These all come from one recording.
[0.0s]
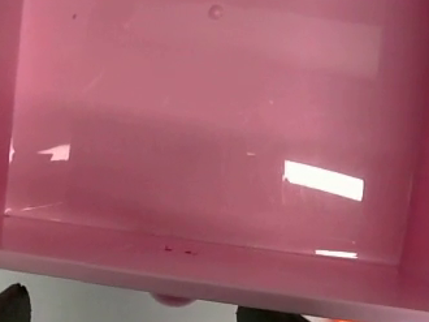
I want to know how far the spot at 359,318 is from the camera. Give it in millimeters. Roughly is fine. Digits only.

108

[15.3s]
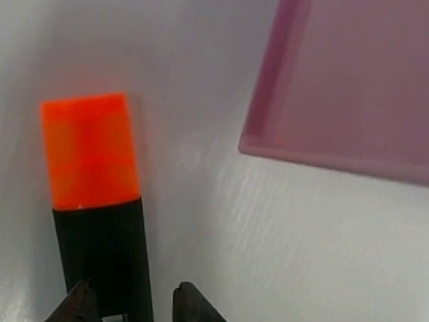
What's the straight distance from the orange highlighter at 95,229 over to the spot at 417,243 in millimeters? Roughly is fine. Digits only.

116

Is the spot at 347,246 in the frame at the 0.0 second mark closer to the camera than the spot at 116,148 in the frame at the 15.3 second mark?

no

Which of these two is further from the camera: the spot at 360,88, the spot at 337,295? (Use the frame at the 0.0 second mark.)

spot at 360,88

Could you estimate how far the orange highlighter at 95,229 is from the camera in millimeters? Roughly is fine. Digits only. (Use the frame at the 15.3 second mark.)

148

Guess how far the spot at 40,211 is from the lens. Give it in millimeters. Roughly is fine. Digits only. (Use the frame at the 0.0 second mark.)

178

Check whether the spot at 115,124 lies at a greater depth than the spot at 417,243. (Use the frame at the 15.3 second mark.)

no

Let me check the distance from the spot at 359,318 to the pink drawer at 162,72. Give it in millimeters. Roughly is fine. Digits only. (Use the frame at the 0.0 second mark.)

106

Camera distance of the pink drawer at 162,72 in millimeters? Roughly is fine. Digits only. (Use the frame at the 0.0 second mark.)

179

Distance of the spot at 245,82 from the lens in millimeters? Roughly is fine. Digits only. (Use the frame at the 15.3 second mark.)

172

